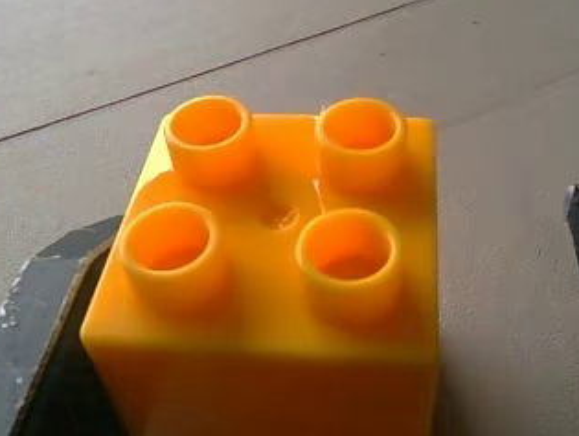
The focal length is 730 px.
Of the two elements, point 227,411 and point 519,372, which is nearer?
point 227,411

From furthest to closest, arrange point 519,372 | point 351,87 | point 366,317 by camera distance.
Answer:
point 351,87 > point 519,372 > point 366,317

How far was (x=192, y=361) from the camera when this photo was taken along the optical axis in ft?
0.22

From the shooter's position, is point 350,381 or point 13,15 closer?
point 350,381

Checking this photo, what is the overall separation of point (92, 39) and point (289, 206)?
0.11 meters

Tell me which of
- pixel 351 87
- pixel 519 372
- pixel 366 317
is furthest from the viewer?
pixel 351 87

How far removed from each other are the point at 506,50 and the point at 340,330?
109mm

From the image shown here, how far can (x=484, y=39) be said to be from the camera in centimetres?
15.9

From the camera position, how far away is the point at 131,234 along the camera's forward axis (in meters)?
0.07

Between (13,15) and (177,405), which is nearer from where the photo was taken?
(177,405)

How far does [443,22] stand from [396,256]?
0.11 metres

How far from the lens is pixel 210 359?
0.07m

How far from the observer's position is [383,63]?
0.515ft

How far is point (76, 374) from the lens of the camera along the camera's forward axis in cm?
7.1

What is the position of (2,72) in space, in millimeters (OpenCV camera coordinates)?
(-65, -33, 164)

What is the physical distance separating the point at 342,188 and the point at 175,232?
0.061ft

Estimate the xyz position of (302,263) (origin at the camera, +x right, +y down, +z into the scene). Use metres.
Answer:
(0.001, 0.004, 0.066)

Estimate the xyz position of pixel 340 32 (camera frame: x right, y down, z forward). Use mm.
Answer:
(12, -43, 165)

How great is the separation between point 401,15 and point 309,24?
2.2 cm

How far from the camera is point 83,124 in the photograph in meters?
0.15

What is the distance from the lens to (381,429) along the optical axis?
7.5 cm

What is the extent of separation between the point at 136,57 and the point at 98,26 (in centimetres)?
1.7

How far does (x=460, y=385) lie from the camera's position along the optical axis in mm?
102
